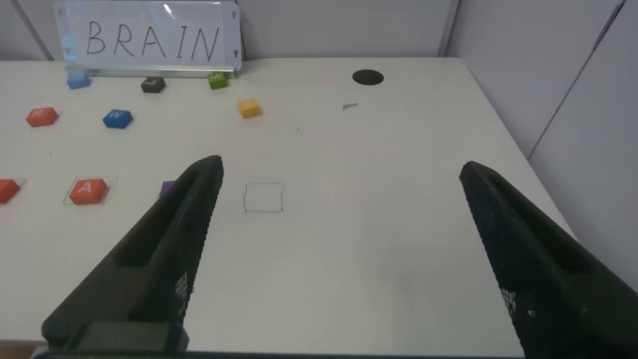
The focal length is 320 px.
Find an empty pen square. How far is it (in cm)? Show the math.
Position in the image: (265, 197)
Endpoints: (243, 197), (281, 197)
Size in pixels = 281 − 243 = 38 px
Real size ≈ 4.8 cm
Depth = focal length × real size / size in pixels = 320 × 4.8 / 38 = 40.4 cm
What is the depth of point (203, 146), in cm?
47.9
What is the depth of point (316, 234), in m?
0.370
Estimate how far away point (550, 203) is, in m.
0.396
